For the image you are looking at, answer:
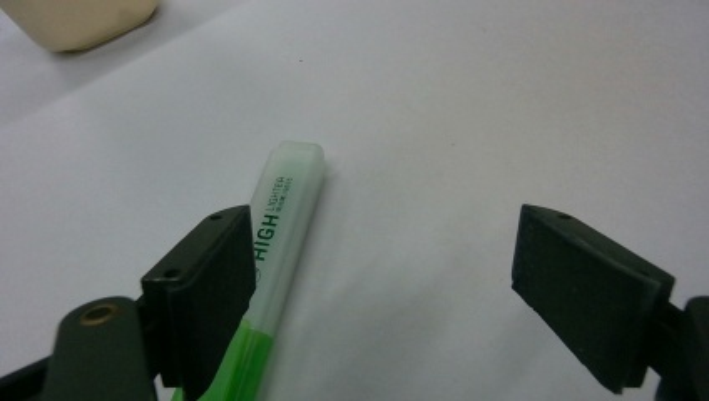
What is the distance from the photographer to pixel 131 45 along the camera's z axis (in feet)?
0.781

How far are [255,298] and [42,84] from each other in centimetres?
21.1

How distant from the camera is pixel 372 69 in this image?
0.676ft

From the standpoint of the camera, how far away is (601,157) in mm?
163

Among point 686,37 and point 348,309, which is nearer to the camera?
point 348,309

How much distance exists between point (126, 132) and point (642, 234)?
9.68 inches

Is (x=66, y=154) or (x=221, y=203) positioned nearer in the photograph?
(x=221, y=203)

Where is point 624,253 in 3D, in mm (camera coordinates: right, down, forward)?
(52, 10, 69)

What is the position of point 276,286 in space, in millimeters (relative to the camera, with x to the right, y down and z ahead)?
(-29, 32, 135)

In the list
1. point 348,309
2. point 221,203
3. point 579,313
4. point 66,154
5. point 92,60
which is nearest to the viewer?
point 579,313

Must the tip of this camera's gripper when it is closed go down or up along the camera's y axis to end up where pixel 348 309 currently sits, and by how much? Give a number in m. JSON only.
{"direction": "down", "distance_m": 0.033}

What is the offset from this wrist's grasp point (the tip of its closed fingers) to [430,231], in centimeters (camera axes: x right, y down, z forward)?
(2.1, 0.5, 3.5)

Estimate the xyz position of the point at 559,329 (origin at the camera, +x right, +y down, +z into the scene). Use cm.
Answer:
(4.6, 2.9, 8.1)

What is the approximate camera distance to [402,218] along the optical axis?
6.00 inches

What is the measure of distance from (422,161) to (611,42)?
0.143m

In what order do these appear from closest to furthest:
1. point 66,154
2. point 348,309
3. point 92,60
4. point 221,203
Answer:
1. point 348,309
2. point 221,203
3. point 66,154
4. point 92,60

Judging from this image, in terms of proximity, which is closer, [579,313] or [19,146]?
[579,313]

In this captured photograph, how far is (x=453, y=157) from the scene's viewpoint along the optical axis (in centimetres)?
16.8

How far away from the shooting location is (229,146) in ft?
0.596

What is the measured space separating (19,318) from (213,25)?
19.6 centimetres

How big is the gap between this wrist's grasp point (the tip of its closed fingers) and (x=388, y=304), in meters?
0.037

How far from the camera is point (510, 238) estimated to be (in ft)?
0.473

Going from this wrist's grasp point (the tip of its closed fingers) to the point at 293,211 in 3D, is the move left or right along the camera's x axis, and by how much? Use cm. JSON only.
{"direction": "left", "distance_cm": 3.4}

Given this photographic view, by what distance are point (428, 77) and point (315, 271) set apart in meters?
0.125

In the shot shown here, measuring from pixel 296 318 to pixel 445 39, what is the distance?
0.180m

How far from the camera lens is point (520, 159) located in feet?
0.541

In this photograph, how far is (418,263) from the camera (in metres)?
0.141
